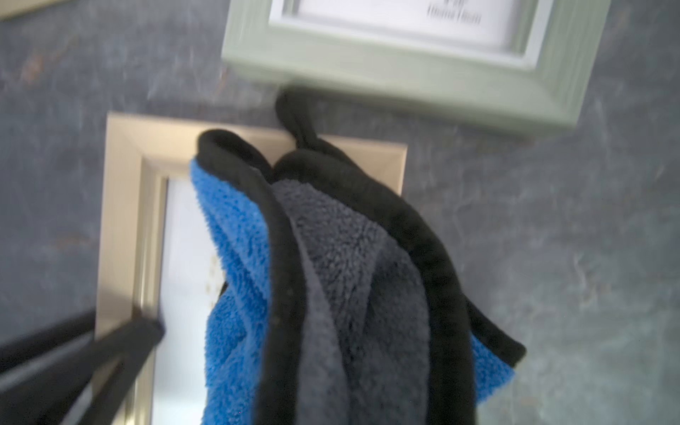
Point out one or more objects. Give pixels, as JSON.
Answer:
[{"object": "blue cloth", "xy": [236, 258]}]

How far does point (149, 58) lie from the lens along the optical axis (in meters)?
0.133

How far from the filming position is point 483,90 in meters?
0.098

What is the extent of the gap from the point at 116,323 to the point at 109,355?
15 millimetres

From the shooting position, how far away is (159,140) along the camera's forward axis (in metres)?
0.111

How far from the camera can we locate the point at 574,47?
0.308ft

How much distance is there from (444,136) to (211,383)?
125 mm

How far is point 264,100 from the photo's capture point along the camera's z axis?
0.412 ft

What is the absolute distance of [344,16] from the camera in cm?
10.6

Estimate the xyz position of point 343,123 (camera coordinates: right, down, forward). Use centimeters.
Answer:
(0.2, -4.1, 12.1)

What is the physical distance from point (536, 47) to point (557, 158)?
0.151 feet

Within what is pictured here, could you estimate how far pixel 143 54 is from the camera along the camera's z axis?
13.3 centimetres

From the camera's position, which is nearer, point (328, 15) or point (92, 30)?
point (328, 15)

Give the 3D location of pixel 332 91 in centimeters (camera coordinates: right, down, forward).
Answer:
(-0.4, -5.2, 11.4)

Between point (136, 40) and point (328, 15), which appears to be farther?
point (136, 40)

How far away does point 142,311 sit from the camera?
0.122 m

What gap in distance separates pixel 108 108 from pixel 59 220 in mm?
72

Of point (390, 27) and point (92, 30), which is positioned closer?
point (390, 27)
